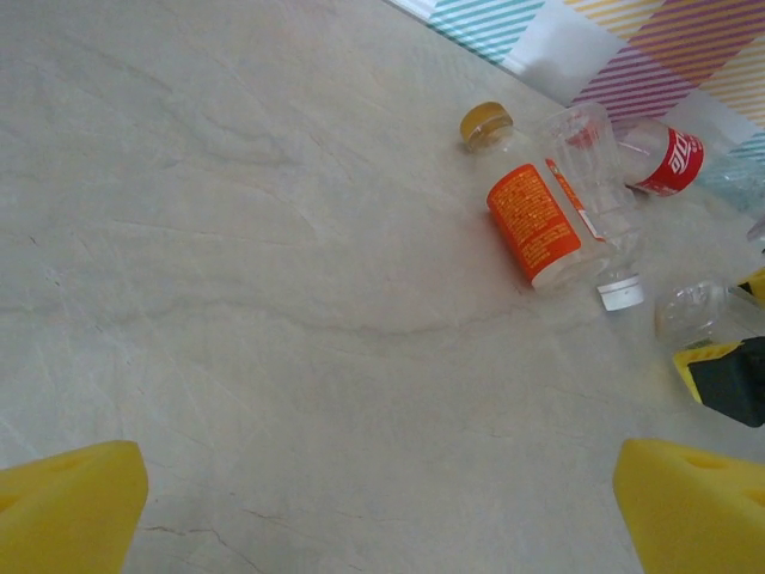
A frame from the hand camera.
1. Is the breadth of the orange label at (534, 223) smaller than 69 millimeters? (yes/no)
yes
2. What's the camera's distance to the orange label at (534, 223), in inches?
Estimated at 12.9 inches.
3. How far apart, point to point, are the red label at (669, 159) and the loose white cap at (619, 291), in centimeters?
Roughly 15.7 centimeters in a straight line.
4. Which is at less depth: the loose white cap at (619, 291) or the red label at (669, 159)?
It looks like the loose white cap is nearer.
